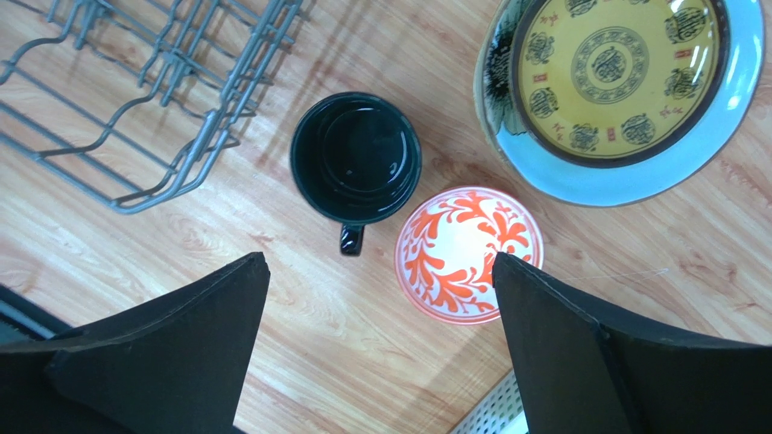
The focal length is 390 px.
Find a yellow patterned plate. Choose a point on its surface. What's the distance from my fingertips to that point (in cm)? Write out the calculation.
Where the fingertips would meet: pixel (379, 260), depth ≈ 14.9 cm
Yellow patterned plate: pixel (620, 59), depth ≈ 28.9 cm
Ahead = object depth - fingertip depth = 28.9 - 14.9 = 14.0 cm
Right of the fingertips ≈ 18.0 cm
Down from the fingertips ≈ -13.5 cm
Straight-line distance = sqrt(ahead^2 + right^2 + down^2) = sqrt(14.0^2 + 18.0^2 + (-13.5)^2) = 26.5 cm
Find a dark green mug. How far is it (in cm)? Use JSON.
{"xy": [354, 152], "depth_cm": 33.7}
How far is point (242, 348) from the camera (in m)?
0.121
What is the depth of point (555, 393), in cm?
9.5
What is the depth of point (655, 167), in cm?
30.0
